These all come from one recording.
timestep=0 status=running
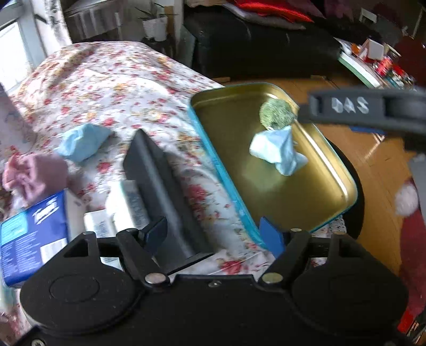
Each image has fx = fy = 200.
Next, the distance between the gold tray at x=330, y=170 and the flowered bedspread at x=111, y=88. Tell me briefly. roughly 0.479 metres
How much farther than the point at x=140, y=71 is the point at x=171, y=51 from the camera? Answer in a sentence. The gap is 0.559 metres.
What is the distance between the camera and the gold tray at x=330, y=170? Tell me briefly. About 0.307 metres from the camera.
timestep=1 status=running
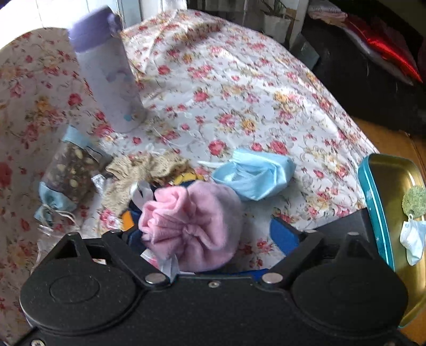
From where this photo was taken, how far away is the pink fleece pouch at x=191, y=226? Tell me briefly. Maybe 0.122 metres.
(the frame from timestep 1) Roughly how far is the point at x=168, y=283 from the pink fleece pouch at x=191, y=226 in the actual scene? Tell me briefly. About 0.063 metres, straight-line.
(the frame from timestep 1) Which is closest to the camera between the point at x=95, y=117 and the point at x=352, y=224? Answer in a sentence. That's the point at x=352, y=224.
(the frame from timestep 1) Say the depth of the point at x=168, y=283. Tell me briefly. Somewhere near 0.059 metres.
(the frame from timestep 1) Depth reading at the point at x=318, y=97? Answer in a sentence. I'd say 0.341 metres.
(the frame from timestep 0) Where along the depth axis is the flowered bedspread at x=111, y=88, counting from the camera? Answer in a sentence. It's 0.374 metres away.
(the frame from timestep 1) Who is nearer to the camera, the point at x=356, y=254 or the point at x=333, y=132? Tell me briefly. The point at x=356, y=254.
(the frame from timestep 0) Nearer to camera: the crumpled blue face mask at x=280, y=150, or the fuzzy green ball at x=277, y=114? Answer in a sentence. I'd say the crumpled blue face mask.
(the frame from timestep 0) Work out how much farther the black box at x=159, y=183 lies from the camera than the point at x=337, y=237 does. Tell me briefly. 0.109 metres, approximately.
